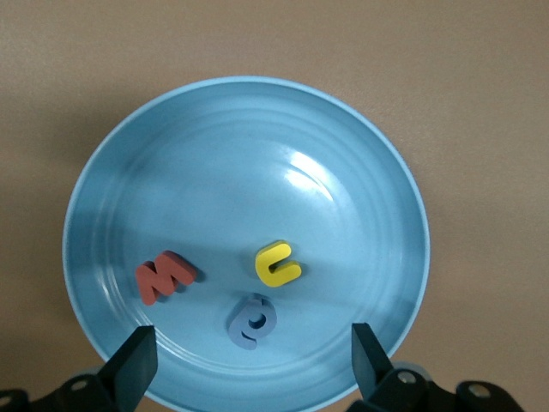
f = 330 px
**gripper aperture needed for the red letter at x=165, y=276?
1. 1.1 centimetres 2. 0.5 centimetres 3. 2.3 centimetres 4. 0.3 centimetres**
3

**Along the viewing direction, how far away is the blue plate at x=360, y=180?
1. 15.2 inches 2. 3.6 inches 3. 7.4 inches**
3

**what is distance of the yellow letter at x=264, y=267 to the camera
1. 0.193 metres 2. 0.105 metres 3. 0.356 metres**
1

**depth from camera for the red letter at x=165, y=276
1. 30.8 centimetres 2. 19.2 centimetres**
2

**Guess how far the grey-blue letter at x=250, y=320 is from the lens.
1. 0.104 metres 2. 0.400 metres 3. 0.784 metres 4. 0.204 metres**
4

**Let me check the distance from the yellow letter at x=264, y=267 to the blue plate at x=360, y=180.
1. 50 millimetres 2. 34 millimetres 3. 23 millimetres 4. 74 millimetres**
4

